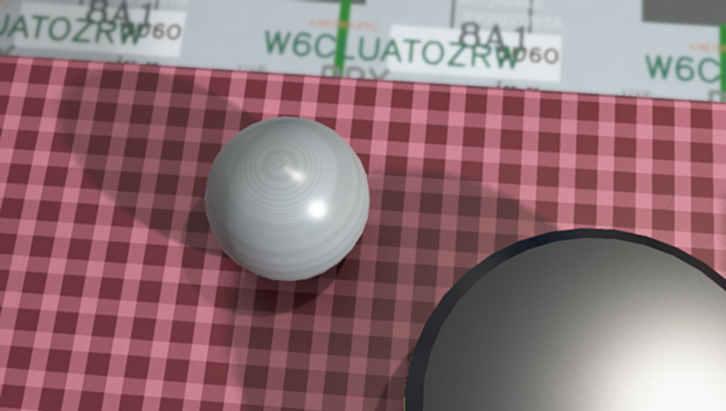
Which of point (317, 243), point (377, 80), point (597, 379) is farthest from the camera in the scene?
point (377, 80)

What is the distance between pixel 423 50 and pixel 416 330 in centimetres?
100.7

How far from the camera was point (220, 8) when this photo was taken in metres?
1.34

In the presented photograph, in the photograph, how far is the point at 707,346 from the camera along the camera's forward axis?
0.924ft

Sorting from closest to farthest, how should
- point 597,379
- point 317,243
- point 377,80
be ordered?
1. point 597,379
2. point 317,243
3. point 377,80

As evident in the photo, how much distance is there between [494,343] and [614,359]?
0.085 ft

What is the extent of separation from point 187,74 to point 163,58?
0.98 meters

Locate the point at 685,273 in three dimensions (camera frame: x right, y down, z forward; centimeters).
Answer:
(7.2, 1.5, 28.8)

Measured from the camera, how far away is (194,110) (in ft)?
1.14

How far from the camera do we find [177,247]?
13.08 inches

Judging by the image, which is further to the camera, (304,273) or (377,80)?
(377,80)

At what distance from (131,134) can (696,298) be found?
153 mm

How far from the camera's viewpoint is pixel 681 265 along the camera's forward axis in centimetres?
28.9

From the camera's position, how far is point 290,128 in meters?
0.30

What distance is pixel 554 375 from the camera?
280mm

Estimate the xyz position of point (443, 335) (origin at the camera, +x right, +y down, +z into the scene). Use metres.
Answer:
(0.018, 0.028, 0.284)

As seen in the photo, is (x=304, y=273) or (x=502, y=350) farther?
(x=304, y=273)

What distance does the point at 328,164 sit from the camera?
0.30 meters

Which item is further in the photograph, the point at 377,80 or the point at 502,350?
the point at 377,80

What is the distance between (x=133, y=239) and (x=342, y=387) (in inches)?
2.63

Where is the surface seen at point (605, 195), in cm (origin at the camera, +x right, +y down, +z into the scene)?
(6.3, -0.3, 33.4)

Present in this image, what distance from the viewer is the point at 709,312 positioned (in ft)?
0.93

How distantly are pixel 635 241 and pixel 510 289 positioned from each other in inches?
1.22
